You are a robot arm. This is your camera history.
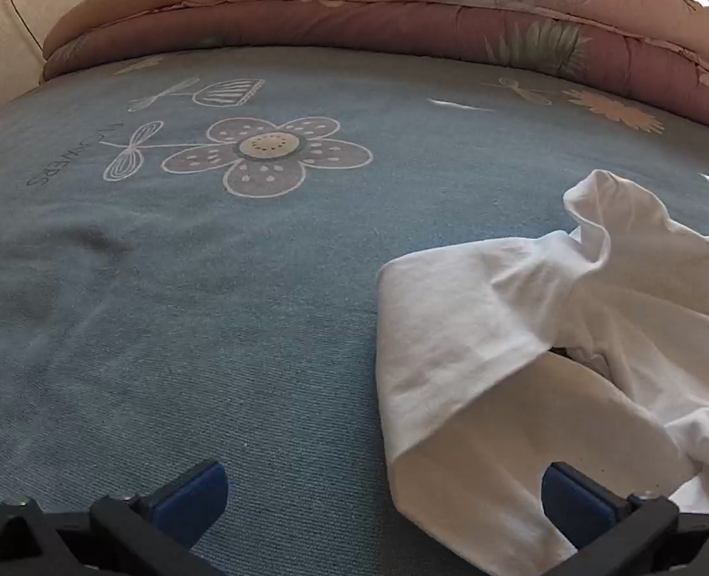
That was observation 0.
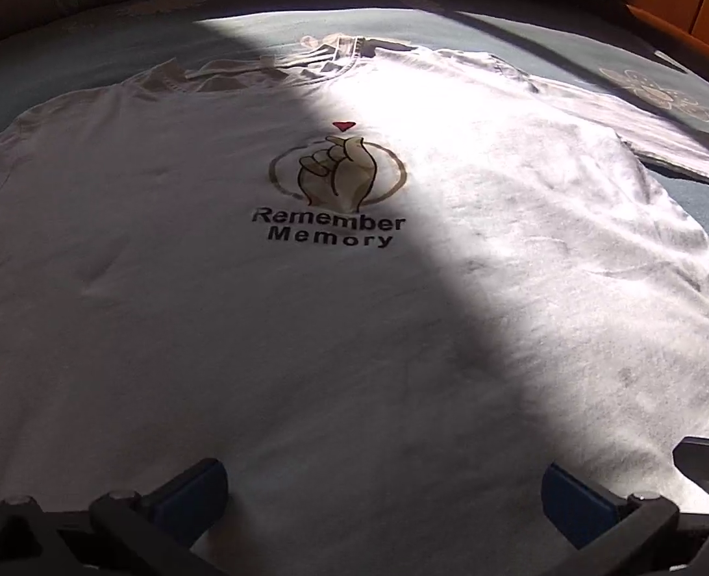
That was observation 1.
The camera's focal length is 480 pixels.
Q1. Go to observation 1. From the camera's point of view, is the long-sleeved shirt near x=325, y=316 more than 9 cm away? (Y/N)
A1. Y.

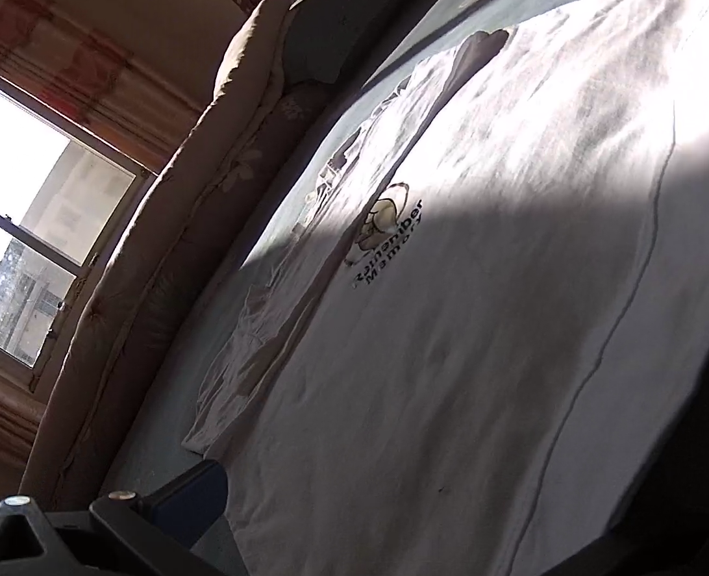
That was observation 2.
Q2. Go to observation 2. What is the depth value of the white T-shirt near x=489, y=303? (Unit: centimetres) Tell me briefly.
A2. Roughly 21.3 cm.

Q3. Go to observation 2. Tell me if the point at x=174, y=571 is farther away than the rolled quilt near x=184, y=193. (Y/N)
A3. N.

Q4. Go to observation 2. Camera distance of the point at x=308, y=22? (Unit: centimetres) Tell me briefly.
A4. It's 100.2 cm away.

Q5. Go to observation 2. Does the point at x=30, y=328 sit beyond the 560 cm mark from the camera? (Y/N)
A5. N.

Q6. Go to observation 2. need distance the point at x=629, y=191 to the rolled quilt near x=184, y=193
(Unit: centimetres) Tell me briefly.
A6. The distance is about 93.0 cm.

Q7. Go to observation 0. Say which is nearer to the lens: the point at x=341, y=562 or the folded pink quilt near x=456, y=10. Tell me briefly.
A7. The point at x=341, y=562 is in front.

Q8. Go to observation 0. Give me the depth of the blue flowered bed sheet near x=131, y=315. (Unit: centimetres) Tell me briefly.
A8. The depth is 21.6 cm.

